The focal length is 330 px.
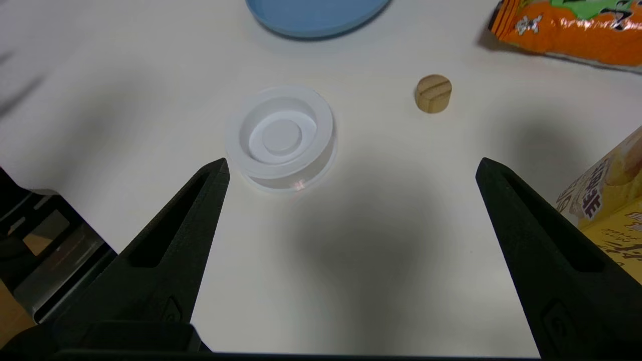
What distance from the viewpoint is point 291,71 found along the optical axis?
0.378 m

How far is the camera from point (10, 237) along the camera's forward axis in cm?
45.1

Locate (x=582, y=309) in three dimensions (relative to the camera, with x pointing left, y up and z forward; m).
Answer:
(-0.053, -0.026, 0.065)

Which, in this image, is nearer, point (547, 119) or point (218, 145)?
point (547, 119)

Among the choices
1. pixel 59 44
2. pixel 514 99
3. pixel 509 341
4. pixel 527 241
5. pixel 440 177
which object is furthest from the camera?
pixel 59 44

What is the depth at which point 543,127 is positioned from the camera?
29.4 centimetres

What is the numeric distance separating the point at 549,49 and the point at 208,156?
0.356m

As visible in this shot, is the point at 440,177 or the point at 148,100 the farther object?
the point at 148,100

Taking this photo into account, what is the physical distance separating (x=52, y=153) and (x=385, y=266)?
40.9cm

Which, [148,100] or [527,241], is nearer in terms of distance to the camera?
[527,241]

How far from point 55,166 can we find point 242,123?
243 millimetres

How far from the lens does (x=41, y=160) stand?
38.4 cm

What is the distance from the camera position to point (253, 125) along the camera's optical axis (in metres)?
0.326

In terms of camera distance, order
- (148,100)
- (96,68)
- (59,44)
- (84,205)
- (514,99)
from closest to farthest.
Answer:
(514,99) < (84,205) < (148,100) < (96,68) < (59,44)

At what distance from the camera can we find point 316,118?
0.303 m

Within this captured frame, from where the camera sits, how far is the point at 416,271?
10.16 inches

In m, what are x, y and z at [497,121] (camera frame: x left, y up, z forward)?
(-0.163, 0.057, 0.304)

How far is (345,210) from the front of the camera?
0.291 m

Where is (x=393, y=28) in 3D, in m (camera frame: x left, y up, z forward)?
(-0.082, 0.182, 0.382)

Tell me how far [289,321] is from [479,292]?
0.486ft

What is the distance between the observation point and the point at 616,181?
0.171 m

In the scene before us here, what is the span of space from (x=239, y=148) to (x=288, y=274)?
124 mm
